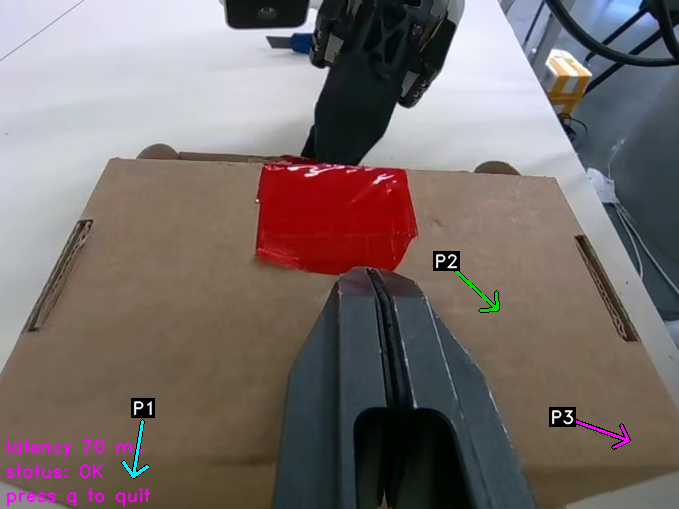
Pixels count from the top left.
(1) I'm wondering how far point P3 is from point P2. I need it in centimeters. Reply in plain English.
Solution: A straight line from point P2 to point P3 would be 3.8 cm long.
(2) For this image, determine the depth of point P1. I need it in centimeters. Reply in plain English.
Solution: The distance from the camera to point P1 comes out to 8.2 cm.
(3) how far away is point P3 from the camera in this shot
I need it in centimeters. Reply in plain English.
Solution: Point P3 appears at a camera distance of 8.7 cm.
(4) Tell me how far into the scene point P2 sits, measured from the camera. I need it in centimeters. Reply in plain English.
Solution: Point P2 lies at roughly 10.4 cm from the camera.
